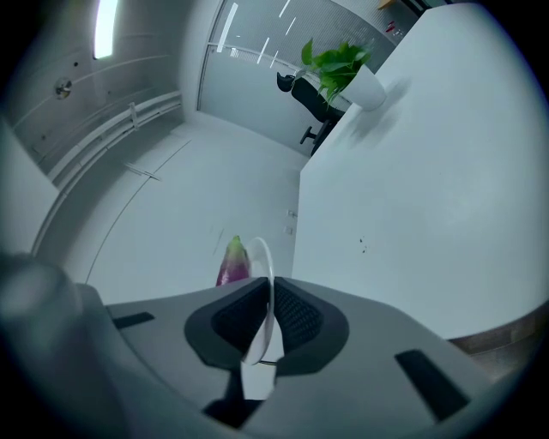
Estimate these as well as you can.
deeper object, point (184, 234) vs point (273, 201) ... Point (273, 201).
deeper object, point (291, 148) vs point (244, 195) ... Point (291, 148).
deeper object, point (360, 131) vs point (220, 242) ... Point (220, 242).
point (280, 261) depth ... 1.30 meters.
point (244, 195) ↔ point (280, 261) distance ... 0.86 meters.
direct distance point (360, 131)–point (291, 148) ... 2.01 meters.
